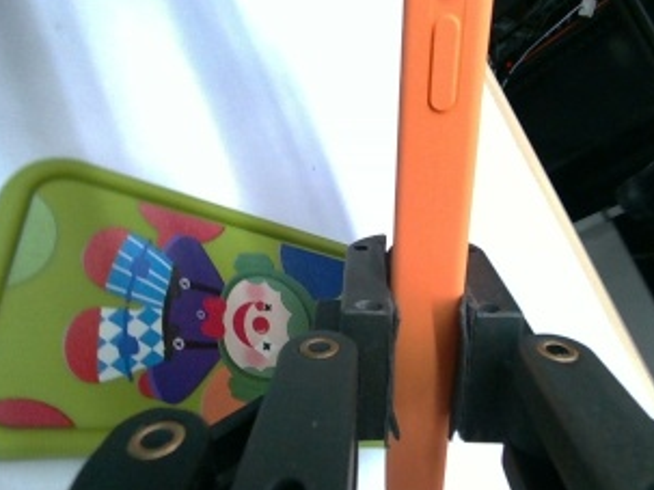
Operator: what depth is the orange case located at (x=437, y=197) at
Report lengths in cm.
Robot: 7.4 centimeters
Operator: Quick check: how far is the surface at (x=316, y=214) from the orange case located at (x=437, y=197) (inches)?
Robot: 5.1 inches
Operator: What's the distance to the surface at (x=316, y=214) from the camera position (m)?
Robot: 0.202 meters
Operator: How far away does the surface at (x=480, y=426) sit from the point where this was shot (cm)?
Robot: 7.6 centimeters
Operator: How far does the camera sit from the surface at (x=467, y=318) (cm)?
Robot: 7.5 centimeters
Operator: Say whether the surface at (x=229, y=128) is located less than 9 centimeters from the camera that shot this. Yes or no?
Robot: No
